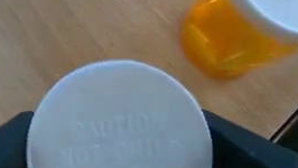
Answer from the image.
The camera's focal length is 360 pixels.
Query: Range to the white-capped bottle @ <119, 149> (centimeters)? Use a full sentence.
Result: From the viewpoint of this photo, the white-capped bottle @ <119, 149> is 8.6cm away.
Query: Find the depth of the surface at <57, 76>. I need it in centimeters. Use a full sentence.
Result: The estimated depth of the surface at <57, 76> from the camera is 15.5cm.
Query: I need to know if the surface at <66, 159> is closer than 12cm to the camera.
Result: yes
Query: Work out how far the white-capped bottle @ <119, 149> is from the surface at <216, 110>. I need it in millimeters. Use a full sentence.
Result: The direct distance between the white-capped bottle @ <119, 149> and the surface at <216, 110> works out to 88mm.
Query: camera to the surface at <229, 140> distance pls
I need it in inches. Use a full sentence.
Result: The camera sees the surface at <229, 140> at a depth of 3.5in.
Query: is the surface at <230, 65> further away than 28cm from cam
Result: no
